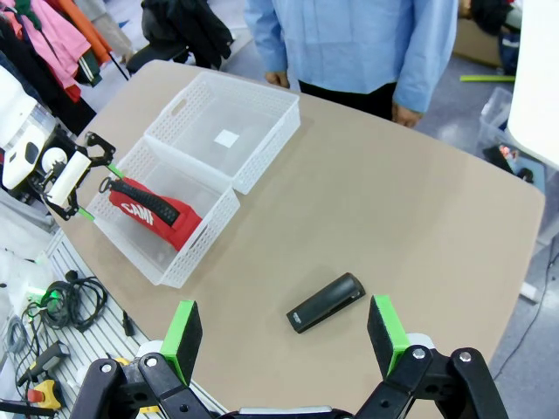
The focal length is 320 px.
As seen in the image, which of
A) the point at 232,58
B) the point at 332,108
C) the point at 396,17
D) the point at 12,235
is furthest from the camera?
the point at 232,58

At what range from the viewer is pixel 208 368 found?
1.548 ft

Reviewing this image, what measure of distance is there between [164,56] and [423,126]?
5.783 ft

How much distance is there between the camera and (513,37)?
4.500 ft

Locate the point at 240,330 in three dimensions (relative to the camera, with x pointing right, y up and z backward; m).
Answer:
(-0.064, -0.184, -0.488)

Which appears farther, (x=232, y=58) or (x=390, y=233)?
(x=232, y=58)

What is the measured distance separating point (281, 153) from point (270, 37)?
32.1cm

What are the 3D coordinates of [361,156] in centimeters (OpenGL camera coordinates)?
(15.0, 11.1, -57.0)

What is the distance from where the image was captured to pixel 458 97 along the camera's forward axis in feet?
5.483

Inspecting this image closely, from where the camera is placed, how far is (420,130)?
1637 mm

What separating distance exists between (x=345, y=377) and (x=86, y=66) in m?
2.014

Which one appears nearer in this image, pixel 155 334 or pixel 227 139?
pixel 155 334

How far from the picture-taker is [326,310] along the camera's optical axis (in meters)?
0.425

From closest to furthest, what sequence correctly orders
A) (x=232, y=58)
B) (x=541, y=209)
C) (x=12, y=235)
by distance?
(x=541, y=209) → (x=12, y=235) → (x=232, y=58)

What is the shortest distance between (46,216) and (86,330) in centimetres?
186.8

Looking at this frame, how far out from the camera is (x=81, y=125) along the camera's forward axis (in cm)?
171.5

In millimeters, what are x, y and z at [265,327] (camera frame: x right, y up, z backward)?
(-22, -176, -481)

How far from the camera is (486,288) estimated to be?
41.3 cm

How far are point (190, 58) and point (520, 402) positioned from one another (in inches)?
127.41

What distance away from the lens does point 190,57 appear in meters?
2.470

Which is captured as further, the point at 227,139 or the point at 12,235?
the point at 12,235

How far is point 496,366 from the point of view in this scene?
1037 mm

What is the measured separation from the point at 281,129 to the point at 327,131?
0.327 ft
